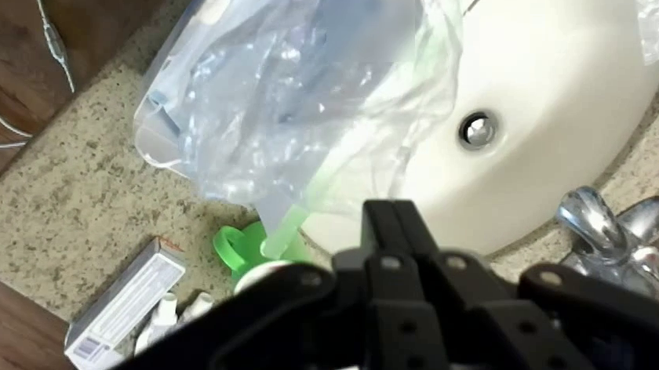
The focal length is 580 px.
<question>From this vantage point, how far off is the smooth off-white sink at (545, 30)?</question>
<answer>Approx. 56.4 cm.</answer>
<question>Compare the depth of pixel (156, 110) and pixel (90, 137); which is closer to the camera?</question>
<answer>Pixel (156, 110).</answer>
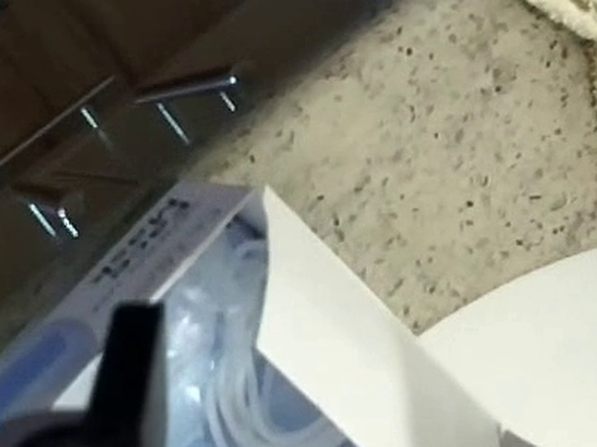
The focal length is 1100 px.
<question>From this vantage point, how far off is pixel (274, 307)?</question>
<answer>Approx. 22.6 cm.</answer>
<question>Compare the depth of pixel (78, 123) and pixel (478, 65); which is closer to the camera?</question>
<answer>Pixel (478, 65).</answer>
